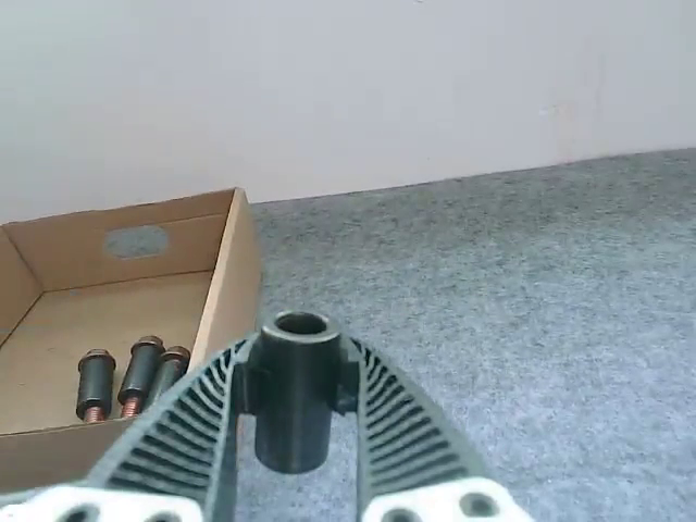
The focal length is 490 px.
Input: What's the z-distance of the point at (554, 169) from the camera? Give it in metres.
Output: That's 0.468 metres.
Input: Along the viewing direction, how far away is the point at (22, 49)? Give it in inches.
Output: The camera is 15.3 inches from the point at (22, 49).
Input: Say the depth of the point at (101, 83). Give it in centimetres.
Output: I'd say 40.8 centimetres.
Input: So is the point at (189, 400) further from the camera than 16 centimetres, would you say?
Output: No.
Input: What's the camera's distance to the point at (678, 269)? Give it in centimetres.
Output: That's 32.5 centimetres.
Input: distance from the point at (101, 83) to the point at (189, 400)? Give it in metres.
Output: My estimate is 0.396 metres.
